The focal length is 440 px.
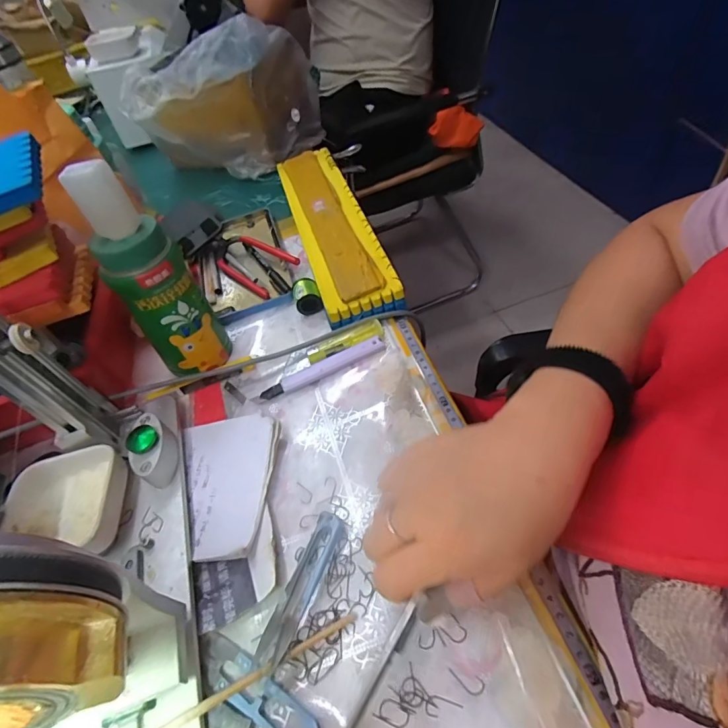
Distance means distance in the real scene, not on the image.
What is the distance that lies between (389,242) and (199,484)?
5.009 ft

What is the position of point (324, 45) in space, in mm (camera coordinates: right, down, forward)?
(-91, -740, 1015)

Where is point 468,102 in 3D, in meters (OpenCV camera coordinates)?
(0.235, -0.590, 0.987)

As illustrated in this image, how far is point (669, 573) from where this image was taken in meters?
0.195

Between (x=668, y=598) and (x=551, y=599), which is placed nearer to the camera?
(x=668, y=598)

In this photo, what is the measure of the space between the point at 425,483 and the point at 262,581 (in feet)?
0.474

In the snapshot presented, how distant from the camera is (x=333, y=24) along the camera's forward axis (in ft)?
3.259

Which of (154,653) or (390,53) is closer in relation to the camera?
(154,653)

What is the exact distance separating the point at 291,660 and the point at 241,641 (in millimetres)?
38

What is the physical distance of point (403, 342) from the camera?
0.422 meters

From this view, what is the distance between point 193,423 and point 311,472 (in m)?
0.127

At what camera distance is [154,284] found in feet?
1.158

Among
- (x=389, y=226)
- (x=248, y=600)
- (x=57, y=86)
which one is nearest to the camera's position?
(x=248, y=600)

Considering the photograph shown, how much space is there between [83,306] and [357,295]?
0.234 m

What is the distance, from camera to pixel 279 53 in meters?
0.631

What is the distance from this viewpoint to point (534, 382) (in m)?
0.258

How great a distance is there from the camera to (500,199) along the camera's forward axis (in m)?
1.669

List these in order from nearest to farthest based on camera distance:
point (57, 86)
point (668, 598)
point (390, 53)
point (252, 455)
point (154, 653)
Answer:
point (668, 598) → point (154, 653) → point (252, 455) → point (390, 53) → point (57, 86)

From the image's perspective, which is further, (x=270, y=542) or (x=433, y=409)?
(x=433, y=409)

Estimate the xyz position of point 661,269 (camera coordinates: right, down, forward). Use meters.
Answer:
(0.192, -0.061, 0.283)

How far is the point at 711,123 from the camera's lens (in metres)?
0.923

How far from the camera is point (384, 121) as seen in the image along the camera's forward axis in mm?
1012
